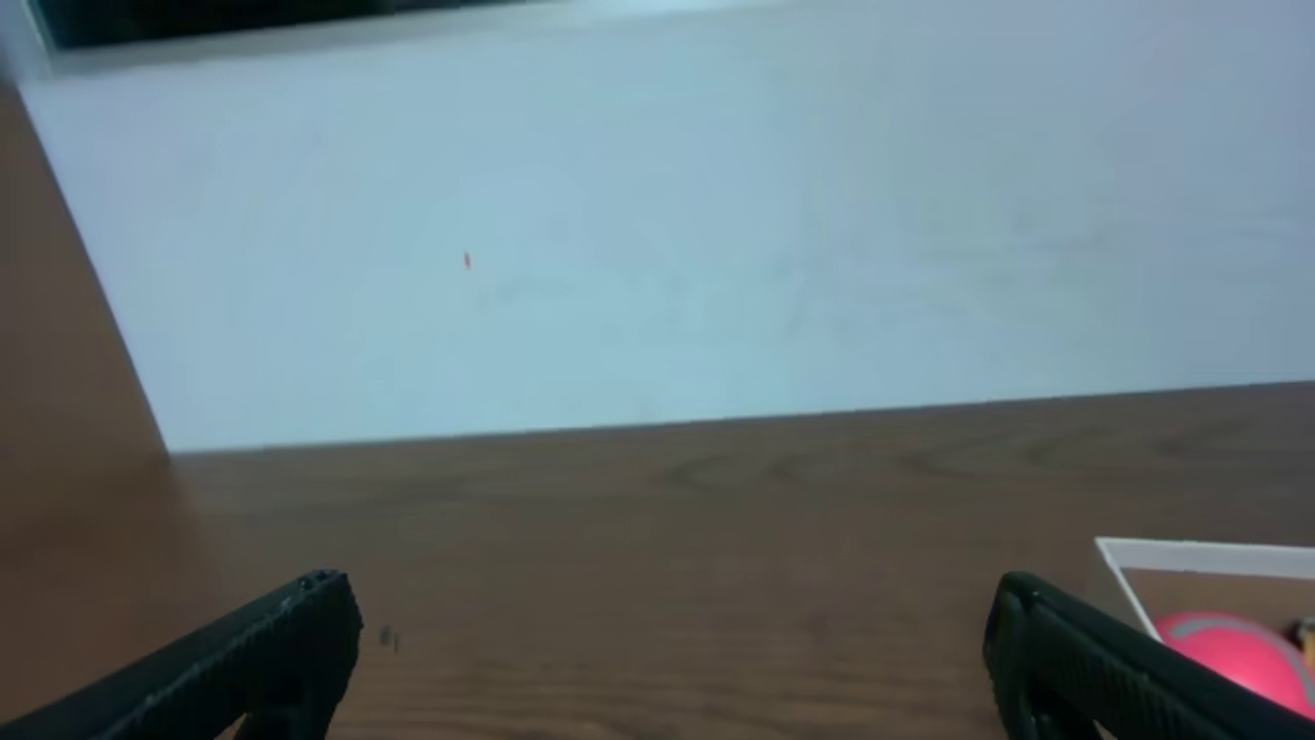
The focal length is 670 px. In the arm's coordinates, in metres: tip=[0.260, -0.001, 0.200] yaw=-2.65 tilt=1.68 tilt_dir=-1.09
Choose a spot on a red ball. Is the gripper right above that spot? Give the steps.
Red ball: pixel (1240, 648)
Going straight down, the gripper lands: below the picture
Error right in the picture ≈ 0.187 m
Error up in the picture ≈ 0.099 m
Picture right, in the arm's axes = (cos(yaw), sin(yaw)) = (cos(-2.65), sin(-2.65)) = (-0.882, -0.472)
Picture up, in the arm's axes = (-sin(yaw), cos(yaw)) = (0.472, -0.882)
Move = error right × picture right + error up × picture up = 0.187 × (-0.882, -0.472) + 0.099 × (0.472, -0.882) = (-0.118, -0.176) m
Target = tip + move = (0.260, -0.001) + (-0.118, -0.176) = (0.142, -0.177) m
Distance to move = √((-0.118)² + (-0.176)²) = 0.212 m
Lined up (within 0.02 m)? 0.212 ≥ 0.02, so no
